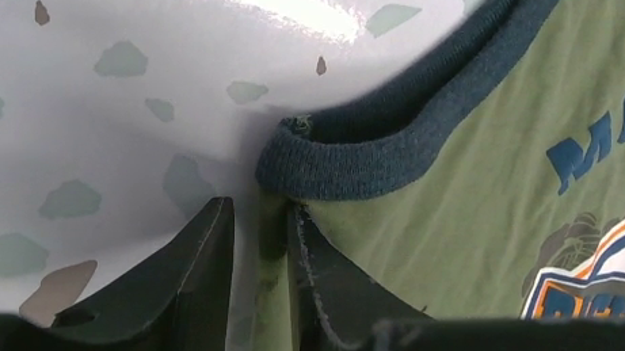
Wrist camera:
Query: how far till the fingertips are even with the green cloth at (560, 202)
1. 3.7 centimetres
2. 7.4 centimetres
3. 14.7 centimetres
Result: 1. 3.7 centimetres
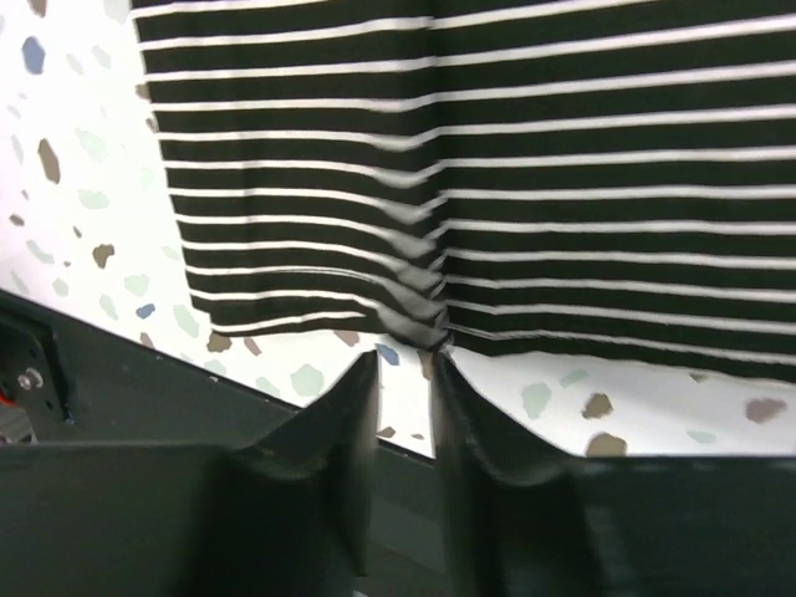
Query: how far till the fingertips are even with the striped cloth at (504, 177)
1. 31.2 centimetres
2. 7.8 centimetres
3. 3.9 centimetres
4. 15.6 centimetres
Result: 3. 3.9 centimetres
